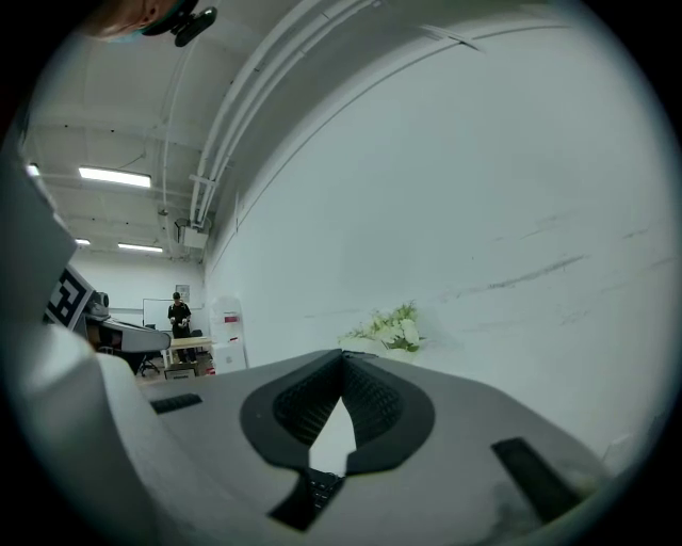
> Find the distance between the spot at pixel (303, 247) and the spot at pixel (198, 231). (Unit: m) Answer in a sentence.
A string stretched from the spot at pixel (303, 247) to the spot at pixel (198, 231) would measure 3.81 m.
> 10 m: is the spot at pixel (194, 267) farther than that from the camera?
No
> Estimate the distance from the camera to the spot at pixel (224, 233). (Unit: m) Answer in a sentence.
The picture puts the spot at pixel (224, 233) at a depth of 2.45 m.
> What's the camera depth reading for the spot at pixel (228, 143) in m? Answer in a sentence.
The spot at pixel (228, 143) sits 1.23 m from the camera.
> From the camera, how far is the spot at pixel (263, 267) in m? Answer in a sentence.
Seen from the camera, the spot at pixel (263, 267) lies at a depth of 1.14 m.
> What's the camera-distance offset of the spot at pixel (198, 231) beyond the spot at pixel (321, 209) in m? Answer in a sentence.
The depth gap between the spot at pixel (321, 209) and the farther spot at pixel (198, 231) is 2.18 m.
